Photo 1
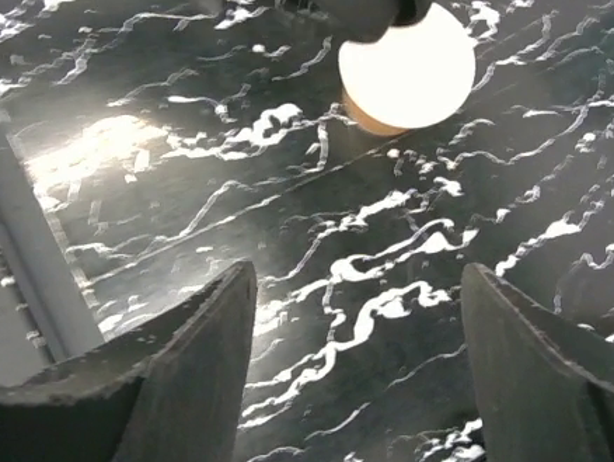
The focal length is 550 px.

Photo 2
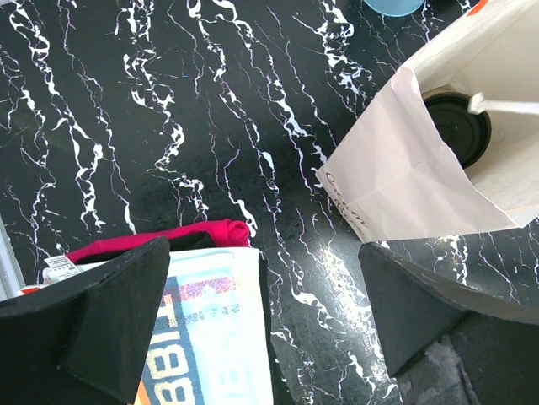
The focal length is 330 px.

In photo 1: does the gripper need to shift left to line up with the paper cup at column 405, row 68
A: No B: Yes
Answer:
A
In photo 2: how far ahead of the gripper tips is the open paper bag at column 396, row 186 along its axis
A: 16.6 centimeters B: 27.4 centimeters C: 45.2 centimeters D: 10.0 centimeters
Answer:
D
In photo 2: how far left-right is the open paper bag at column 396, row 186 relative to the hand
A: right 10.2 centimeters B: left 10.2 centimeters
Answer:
A
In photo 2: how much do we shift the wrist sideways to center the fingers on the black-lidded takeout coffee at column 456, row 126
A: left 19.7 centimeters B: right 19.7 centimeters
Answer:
B
